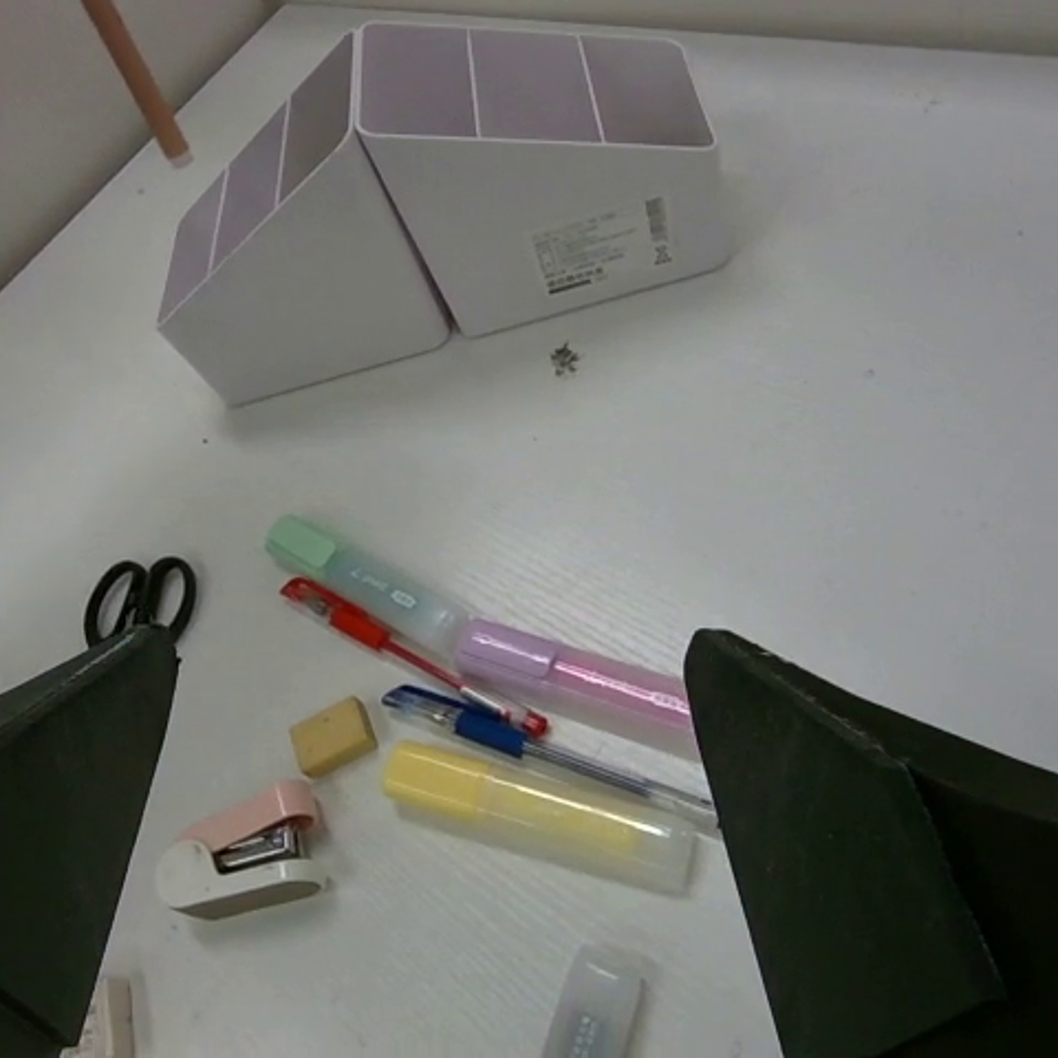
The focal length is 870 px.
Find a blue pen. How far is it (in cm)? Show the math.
Pixel: (468, 721)
Opposite edges: (392, 690), (678, 806)
Apparent span = √((678 - 392)² + (806 - 690)²) = 309 px
Actual span ≈ 12.2 cm
Distance from the camera = focal length · actual span / apparent span = 870 · 12.2 / 309 = 34.3 cm
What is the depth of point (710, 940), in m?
0.283
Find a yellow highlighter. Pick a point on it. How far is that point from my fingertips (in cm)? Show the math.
Where the fingertips would meet: at (424, 647), depth ≈ 14.9 cm
Yellow highlighter: at (596, 832), depth ≈ 30.3 cm
Ahead = object depth - fingertip depth = 30.3 - 14.9 = 15.4 cm
Right of the fingertips ≈ 6.0 cm
Down from the fingertips ≈ 8.7 cm
Total distance = √(ahead² + right² + down²) = √(15.4² + 6.0² + 8.7²) = 18.7 cm
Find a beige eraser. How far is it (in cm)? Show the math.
Pixel: (336, 737)
Opposite edges: (296, 756), (367, 720)
Apparent span = √((367 - 296)² + (756 - 720)²) = 80 px
Actual span ≈ 3.3 cm
Distance from the camera = focal length · actual span / apparent span = 870 · 3.3 / 80 = 35.9 cm
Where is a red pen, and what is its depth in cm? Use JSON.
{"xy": [331, 607], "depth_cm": 40.0}
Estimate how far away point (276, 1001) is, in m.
0.323
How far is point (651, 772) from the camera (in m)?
0.319
